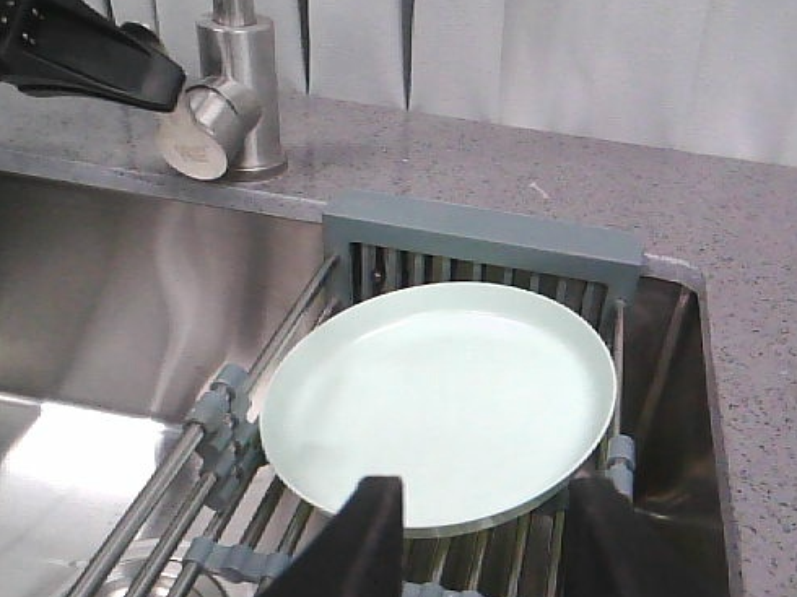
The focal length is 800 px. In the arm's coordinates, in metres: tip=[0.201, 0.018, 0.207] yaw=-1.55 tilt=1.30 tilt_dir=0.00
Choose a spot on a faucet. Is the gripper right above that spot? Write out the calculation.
Faucet: pixel (38, 41)
Spot straight below the gripper: below the image
Offset right in the image ~ -0.203 m
Offset up in the image ~ 0.299 m
Image right, in the arm's axes = (cos(yaw), sin(yaw)) = (cos(-1.55), sin(-1.55)) = (0.021, -1.000)
Image up, in the arm's axes = (-sin(yaw), cos(yaw)) = (1.000, 0.021)
Move = offset right * image right + offset up * image up = -0.203 * (0.021, -1.000) + 0.299 * (1.000, 0.021) = (0.295, 0.209) m
New position = tip + move = (0.201, 0.018) + (0.295, 0.209) = (0.496, 0.227) m
Length of the move = sqrt(0.295**2 + 0.209**2) = 0.362 m
Lined up (within 0.02 m)? 0.362 >= 0.02, so no
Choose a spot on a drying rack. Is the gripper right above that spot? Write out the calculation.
Drying rack: pixel (443, 249)
Spot straight below the gripper: below the image
Offset right in the image ~ -0.012 m
Offset up in the image ~ 0.341 m
Image right, in the arm's axes = (cos(yaw), sin(yaw)) = (cos(-1.55), sin(-1.55)) = (0.021, -1.000)
Image up, in the arm's axes = (-sin(yaw), cos(yaw)) = (1.000, 0.021)
Move = offset right * image right + offset up * image up = -0.012 * (0.021, -1.000) + 0.341 * (1.000, 0.021) = (0.341, 0.019) m
New position = tip + move = (0.201, 0.018) + (0.341, 0.019) = (0.542, 0.037) m
Length of the move = sqrt(0.341**2 + 0.019**2) = 0.342 m
Lined up (within 0.02 m)? 0.342 >= 0.02, so no
